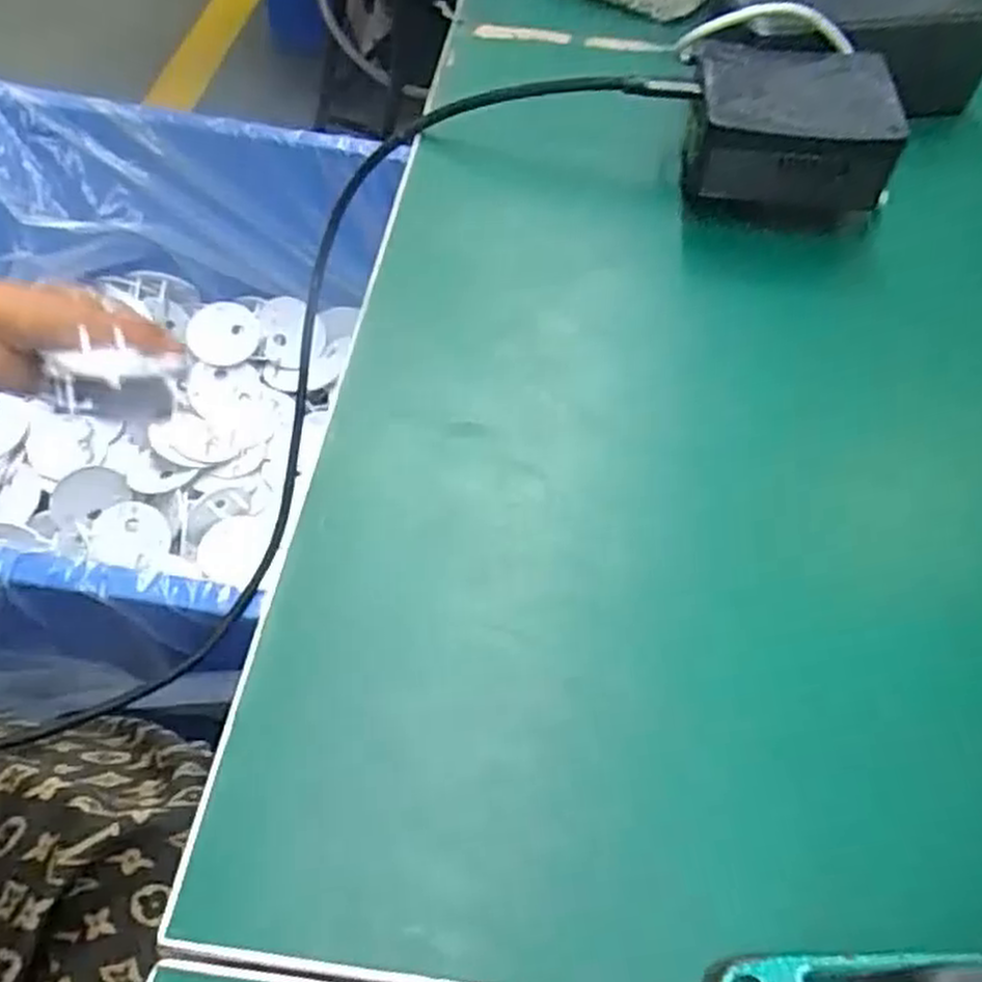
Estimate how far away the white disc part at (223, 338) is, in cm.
75.7
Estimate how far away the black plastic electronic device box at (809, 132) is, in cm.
33.8
